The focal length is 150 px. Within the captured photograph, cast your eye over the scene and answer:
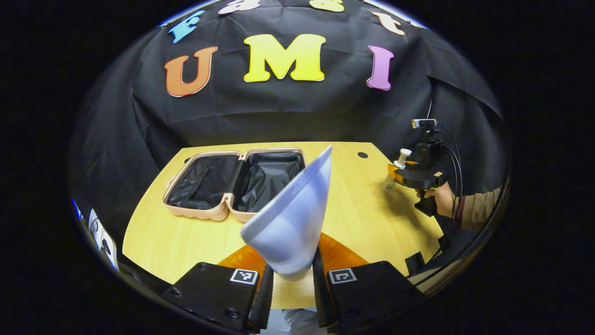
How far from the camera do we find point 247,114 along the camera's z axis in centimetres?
58.7

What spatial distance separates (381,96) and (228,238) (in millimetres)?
873

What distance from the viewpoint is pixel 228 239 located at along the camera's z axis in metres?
0.303

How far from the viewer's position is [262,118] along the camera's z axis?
2.004 feet

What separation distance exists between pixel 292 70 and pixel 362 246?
2.381 ft

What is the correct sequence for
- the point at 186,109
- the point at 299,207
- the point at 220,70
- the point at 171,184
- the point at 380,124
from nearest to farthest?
1. the point at 299,207
2. the point at 171,184
3. the point at 220,70
4. the point at 186,109
5. the point at 380,124

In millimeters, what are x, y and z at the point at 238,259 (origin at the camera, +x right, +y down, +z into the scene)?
(-43, 75, 82)

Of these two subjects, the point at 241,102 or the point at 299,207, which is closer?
the point at 299,207

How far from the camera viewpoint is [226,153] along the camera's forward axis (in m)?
0.524

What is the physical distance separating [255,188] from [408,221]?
20.65 inches

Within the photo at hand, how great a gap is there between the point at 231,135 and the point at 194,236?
0.532 meters

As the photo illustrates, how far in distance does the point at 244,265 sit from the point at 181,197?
0.402 meters

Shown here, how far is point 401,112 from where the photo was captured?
59.5cm

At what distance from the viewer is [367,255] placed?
282mm

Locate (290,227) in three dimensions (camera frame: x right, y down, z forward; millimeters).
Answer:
(-3, 29, 61)

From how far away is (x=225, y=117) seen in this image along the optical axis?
58.1 cm

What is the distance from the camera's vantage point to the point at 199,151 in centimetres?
63.0

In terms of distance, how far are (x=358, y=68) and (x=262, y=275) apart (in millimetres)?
755

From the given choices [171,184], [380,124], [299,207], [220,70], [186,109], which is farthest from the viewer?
[380,124]

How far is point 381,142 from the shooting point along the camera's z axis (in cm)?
71.8

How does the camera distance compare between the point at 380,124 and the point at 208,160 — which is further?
the point at 380,124

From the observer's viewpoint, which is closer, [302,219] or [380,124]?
[302,219]

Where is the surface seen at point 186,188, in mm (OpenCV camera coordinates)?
(-352, 68, 373)
